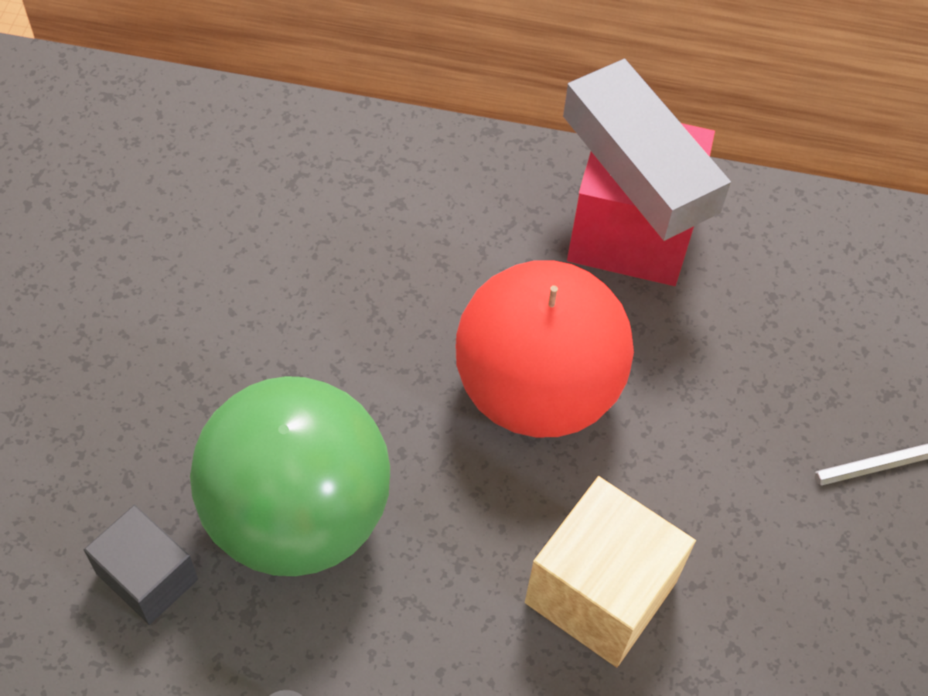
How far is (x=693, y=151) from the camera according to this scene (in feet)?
1.667

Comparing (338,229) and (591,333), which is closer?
(591,333)

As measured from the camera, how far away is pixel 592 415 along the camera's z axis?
0.487 meters

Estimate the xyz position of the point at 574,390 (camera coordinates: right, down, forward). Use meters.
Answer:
(0.039, 0.015, 0.473)

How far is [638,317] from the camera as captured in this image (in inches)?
21.50

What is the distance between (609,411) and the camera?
0.523 m

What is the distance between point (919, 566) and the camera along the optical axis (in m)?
0.494

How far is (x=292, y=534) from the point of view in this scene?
43.6 cm

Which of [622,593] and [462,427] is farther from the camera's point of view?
[462,427]

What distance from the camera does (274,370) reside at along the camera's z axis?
0.527m

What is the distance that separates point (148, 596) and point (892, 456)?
0.278 metres

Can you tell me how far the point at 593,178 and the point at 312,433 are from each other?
16.2cm

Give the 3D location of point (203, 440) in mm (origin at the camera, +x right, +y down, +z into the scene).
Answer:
(-87, 31, 450)

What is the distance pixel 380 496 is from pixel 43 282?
0.184 m

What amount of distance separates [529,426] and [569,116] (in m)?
0.131

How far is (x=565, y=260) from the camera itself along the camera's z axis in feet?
1.836

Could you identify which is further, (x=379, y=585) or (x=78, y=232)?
(x=78, y=232)

